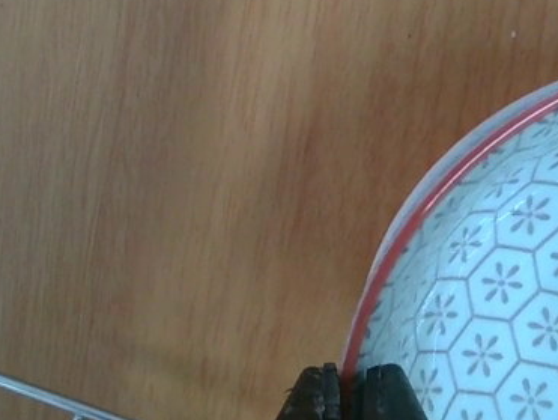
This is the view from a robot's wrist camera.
1. Checking: how far is point column 137, row 125 from my camera right now?
1. 10 centimeters
2. 19 centimeters
3. 6 centimeters
4. 33 centimeters
2
2. between point column 525, row 217 and point column 256, row 94 which is further from camera
1. point column 256, row 94
2. point column 525, row 217
1
3. So is point column 495, row 32 further from the camera than 20 centimeters, would you say?
1. Yes
2. No
2
4. Roughly how far is point column 495, row 32 from point column 56, row 95 in the actual scene?
1. 22 centimeters
2. 13 centimeters
3. 8 centimeters
4. 5 centimeters
2
5. Distance, point column 525, row 217 to point column 435, row 279?
1. 1 centimeter
2. 2 centimeters
2
6. Range to point column 430, row 322?
1. 22 centimeters
2. 12 centimeters
3. 6 centimeters
2
7. Need the farther of point column 435, row 279 and point column 56, row 95 from the camera.
1. point column 56, row 95
2. point column 435, row 279
1
8. Give the 3D distance separating point column 137, row 125 and point column 256, row 94.
1. 4 centimeters
2. 8 centimeters
1
